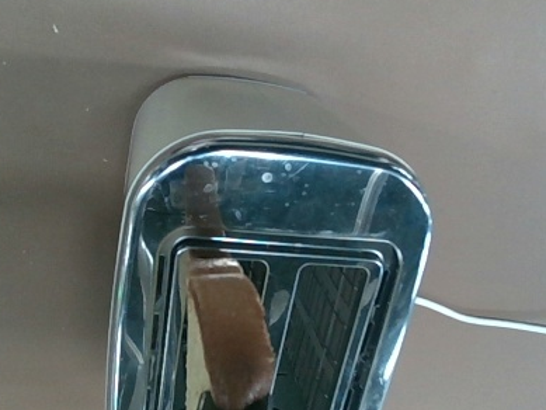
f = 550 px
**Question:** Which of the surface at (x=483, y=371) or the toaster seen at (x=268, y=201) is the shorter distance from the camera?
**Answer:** the toaster seen at (x=268, y=201)

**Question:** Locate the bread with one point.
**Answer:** (x=229, y=340)

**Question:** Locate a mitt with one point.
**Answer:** not found

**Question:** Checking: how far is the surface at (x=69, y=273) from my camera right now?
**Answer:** about 43.2 cm

